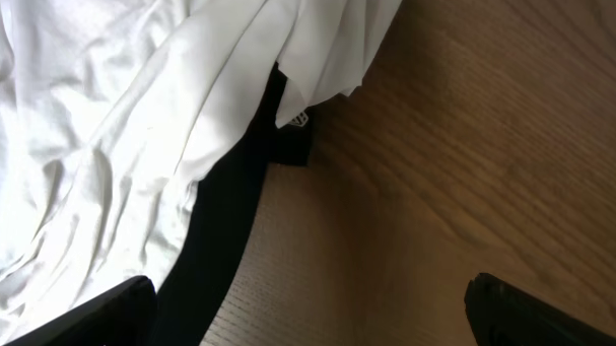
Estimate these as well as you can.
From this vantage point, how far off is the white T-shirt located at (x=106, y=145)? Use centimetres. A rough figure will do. I'd estimate 20 cm.
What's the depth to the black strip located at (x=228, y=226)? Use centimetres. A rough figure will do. Roughly 23 cm.
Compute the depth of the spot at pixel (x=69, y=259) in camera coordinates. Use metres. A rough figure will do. Roughly 0.20 m from the viewpoint.
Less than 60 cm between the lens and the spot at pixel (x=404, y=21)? Yes
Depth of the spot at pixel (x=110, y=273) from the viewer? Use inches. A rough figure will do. Approximately 8 in.
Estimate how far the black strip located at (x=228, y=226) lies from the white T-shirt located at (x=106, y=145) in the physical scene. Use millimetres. Approximately 93 mm.
